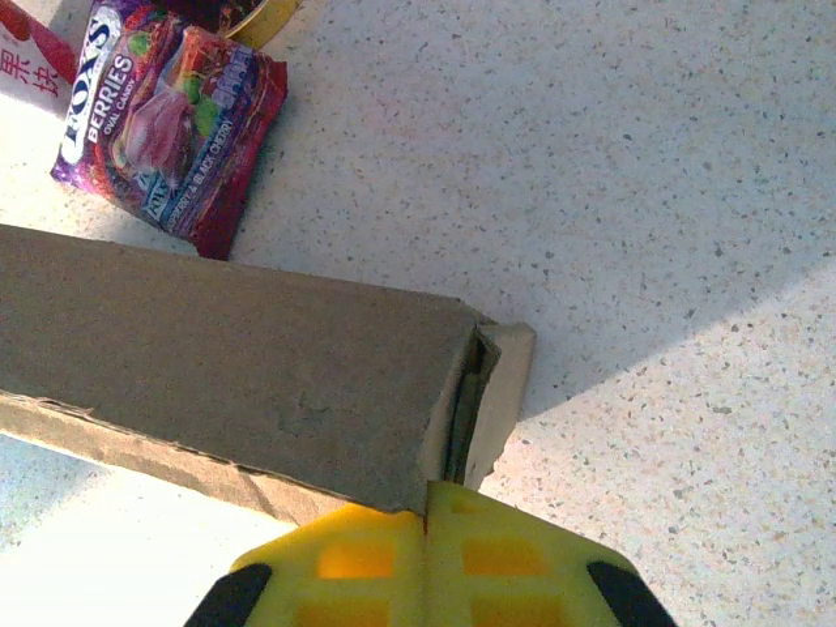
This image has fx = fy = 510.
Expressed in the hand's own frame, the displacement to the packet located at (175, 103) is 13.7cm left, 5.5cm up and 23.5cm forward.
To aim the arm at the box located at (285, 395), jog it 2.6cm left and 1.9cm up.
